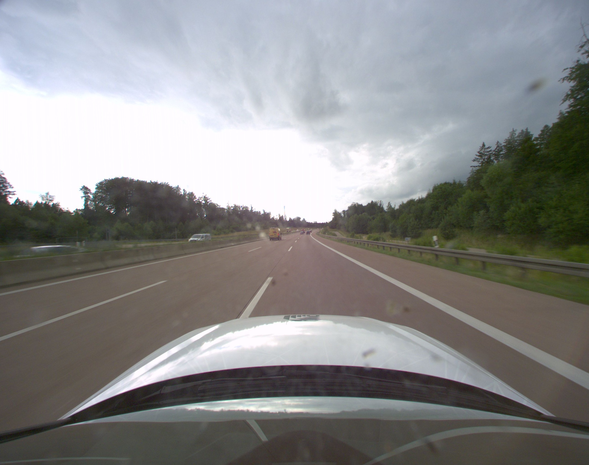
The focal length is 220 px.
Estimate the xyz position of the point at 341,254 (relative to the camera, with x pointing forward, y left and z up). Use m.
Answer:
(15.02, -2.91, -1.58)

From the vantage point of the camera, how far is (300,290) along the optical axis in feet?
19.2

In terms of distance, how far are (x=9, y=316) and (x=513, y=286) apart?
37.4ft

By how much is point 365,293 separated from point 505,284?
409 centimetres

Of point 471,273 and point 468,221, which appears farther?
point 468,221

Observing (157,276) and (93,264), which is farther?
(93,264)

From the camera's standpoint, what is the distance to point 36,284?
23.8ft

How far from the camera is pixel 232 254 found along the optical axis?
16.4 metres

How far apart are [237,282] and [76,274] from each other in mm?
7419

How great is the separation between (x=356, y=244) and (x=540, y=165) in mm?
42772

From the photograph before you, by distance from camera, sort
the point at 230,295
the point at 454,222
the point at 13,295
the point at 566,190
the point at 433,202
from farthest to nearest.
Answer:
the point at 433,202
the point at 454,222
the point at 566,190
the point at 13,295
the point at 230,295

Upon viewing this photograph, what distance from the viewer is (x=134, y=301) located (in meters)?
5.10

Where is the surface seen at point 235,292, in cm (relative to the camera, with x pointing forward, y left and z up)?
(579, 166, -158)

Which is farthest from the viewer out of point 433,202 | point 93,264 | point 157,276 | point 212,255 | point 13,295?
point 433,202

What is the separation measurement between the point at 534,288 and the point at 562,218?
31.4m

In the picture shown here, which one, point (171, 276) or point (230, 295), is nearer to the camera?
point (230, 295)

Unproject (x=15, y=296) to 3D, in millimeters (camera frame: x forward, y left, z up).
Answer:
(5638, 7247, -1662)

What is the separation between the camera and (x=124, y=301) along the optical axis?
514 centimetres

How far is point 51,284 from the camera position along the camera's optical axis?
284 inches

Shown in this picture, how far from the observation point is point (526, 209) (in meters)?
29.8

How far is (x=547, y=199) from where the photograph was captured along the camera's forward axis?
27.8 metres

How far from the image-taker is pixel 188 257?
15.0 metres

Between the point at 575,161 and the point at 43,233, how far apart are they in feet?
304
